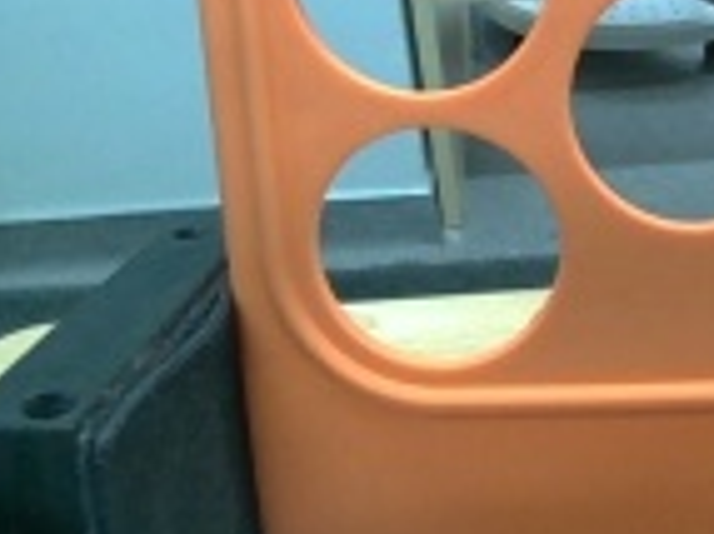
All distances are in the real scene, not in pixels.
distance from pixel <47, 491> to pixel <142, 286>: 1.9 cm
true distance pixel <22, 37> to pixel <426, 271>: 55.9 cm
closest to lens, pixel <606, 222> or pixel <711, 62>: pixel <606, 222>
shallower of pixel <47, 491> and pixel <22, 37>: pixel <47, 491>
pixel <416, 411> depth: 7.8 cm
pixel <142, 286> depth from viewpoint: 8.4 cm
